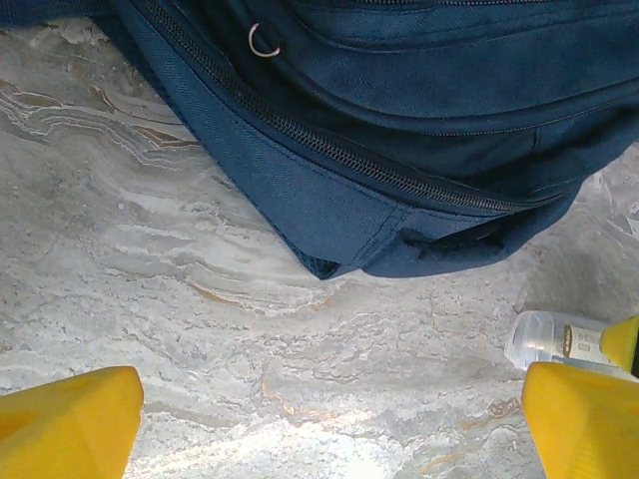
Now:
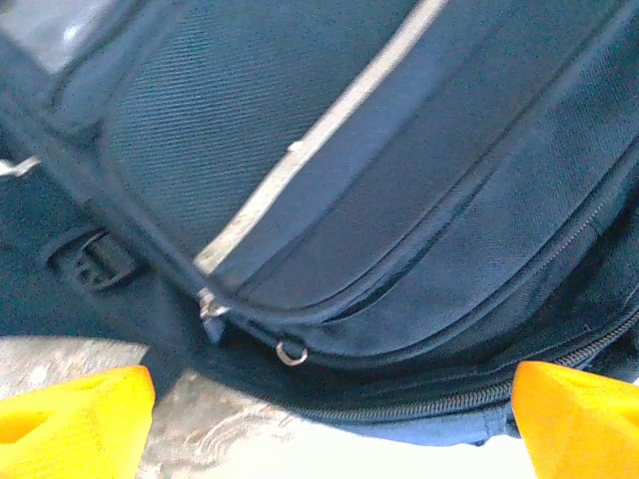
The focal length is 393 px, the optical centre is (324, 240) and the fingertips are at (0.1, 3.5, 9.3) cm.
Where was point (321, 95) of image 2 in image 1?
out of view
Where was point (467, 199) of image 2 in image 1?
[501, 29]
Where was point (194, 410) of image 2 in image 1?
[48, 72]
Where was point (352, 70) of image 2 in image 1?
out of view
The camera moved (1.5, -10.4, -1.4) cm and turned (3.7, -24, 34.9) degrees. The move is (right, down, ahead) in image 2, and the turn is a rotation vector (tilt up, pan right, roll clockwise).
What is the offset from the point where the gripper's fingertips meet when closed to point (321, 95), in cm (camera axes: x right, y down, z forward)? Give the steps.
In image 1: out of view, so can't triangulate
Estimated depth: about 15.7 cm
Right of the camera = (x - centre x) * depth / focal length = (321 - 324) * 15.7 / 393 = -0.1 cm
Down from the camera = (y - centre y) * depth / focal length = (95 - 240) * 15.7 / 393 = -5.8 cm
From the fingertips = (right, down, depth) - fingertips = (-0.1, -5.8, 15.7) - (0.1, 3.5, 9.3) = (-0.2, -9.3, 6.4) cm
If I closed now, would that point be between the fingertips? no
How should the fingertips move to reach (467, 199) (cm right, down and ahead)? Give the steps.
In image 1: (501, 29)
Lens distortion: small
Without the rotation = (501, 29) rotated by (-3.7, 24, -34.9) degrees = (529, -112)
Shift in y = -112 - 199 = -311 px
Pixels from centre = -112 - 240 = -352 px
Depth = (focal length * move down - pixels from centre * move ahead) / shift = (393 * (-10.4) - (-352) * (-1.4)) / (-311) = (-4087.2 - 492.8) / (-311) = -4580 / (-311) = 14.7 cm
Right of the camera = (x - centre x) * depth / focal length = (467 - 324) * 14.7 / 393 = 5.3 cm
Down from the camera = (y - centre y) * depth / focal length = (199 - 240) * 14.7 / 393 = -1.5 cm
From the fingertips = (right, down, depth) - fingertips = (5.3, -1.5, 14.7) - (0.1, 3.5, 9.3) = (5.2, -5.0, 5.4) cm
If I closed now, would that point be between the fingertips? no
